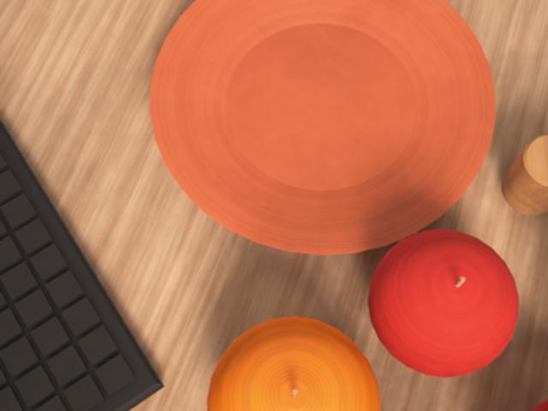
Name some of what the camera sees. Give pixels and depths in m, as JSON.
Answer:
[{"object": "plate", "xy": [323, 117], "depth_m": 0.434}]

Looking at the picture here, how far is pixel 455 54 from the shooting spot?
1.436ft

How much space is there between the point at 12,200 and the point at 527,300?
0.30 metres

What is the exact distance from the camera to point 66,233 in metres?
0.40

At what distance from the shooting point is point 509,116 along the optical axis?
1.435 ft

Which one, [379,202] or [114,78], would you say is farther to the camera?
[114,78]

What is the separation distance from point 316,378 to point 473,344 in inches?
3.13

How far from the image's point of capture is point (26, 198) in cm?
40.3

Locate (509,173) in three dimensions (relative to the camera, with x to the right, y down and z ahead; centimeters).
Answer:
(13.9, -1.9, 40.5)

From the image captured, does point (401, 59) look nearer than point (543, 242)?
No

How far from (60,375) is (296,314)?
0.435 ft

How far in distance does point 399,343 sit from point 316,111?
165 mm

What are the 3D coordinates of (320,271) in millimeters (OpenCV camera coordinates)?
(27, 39, 401)

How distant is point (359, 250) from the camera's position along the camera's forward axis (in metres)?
0.39

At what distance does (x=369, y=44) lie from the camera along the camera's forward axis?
0.45 m

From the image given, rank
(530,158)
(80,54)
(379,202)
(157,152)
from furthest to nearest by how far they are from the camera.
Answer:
(80,54) → (157,152) → (379,202) → (530,158)

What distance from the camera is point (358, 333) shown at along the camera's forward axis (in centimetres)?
38.8

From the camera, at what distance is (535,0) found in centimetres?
47.0
